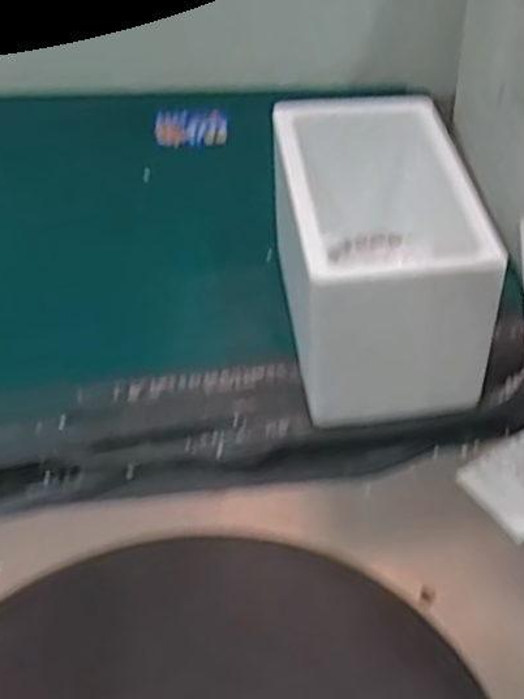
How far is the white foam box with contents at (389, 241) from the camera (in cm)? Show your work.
Edge pixels: (389, 97), (389, 420)
True size ~ 28.9 cm
Size in pixels = 420 - 97 = 323 px
Focal length ~ 840 px
Depth = focal length * true size / size in pixels = 840 * 28.9 / 323 = 75.2 cm
